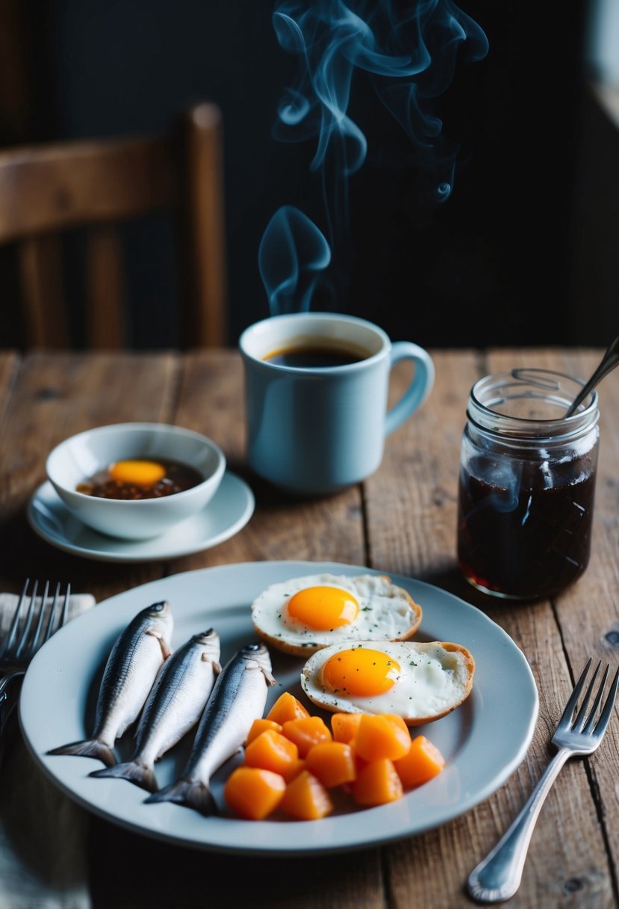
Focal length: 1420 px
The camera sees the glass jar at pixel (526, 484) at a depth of 0.783 metres.
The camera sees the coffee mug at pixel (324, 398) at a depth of 0.885 metres.
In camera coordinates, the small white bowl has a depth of 0.919 metres.
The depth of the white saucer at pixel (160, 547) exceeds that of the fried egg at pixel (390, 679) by 0.136 metres.
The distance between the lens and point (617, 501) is 0.928 metres.
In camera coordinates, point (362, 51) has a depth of 0.932 metres.
